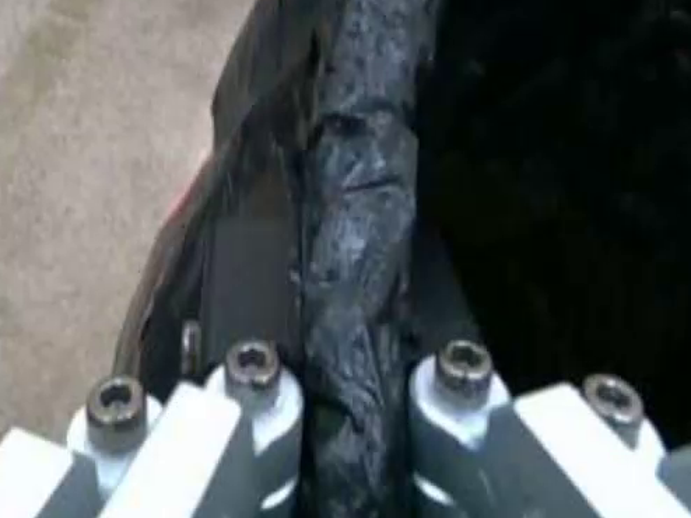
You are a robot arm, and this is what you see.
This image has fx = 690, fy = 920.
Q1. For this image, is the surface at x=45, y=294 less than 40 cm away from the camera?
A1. no

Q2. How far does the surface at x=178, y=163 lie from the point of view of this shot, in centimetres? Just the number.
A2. 63.8

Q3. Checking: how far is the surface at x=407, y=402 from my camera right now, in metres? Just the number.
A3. 0.095

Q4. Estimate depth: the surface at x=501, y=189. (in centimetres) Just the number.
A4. 23.7

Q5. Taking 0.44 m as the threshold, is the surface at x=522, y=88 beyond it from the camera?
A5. no

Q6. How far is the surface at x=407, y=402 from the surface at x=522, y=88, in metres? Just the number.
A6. 0.141

